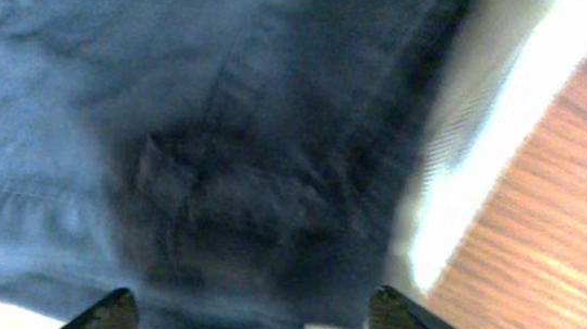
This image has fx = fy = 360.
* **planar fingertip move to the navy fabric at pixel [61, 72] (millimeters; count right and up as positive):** (-77, 49)
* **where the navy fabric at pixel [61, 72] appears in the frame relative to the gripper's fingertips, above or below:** above
